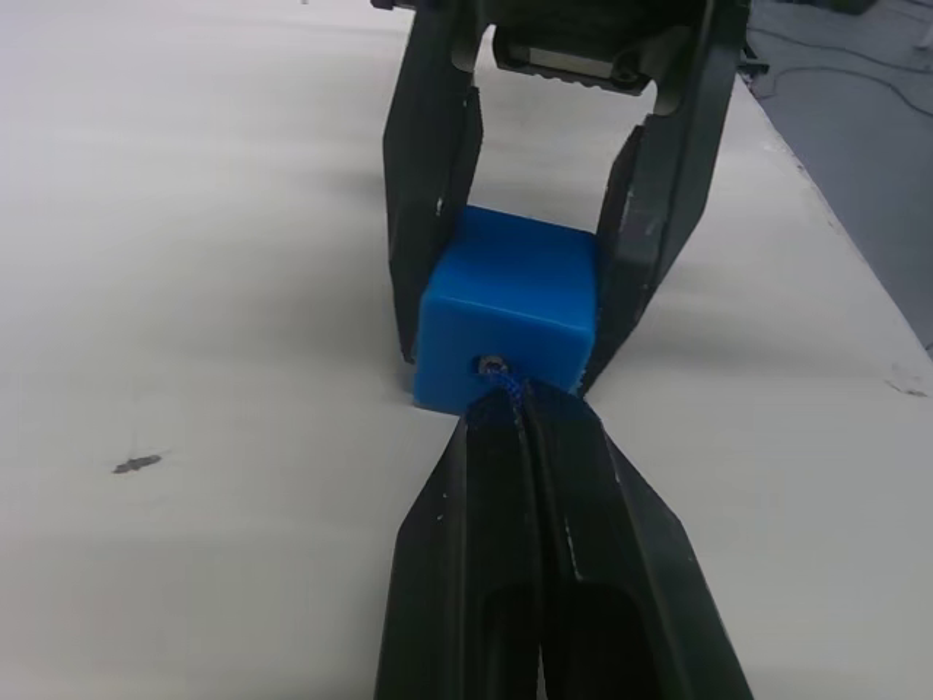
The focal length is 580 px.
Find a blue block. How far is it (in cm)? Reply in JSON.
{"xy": [510, 295], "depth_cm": 9.7}
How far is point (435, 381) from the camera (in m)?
0.107
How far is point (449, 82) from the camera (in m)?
0.103
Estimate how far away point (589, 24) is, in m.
0.116
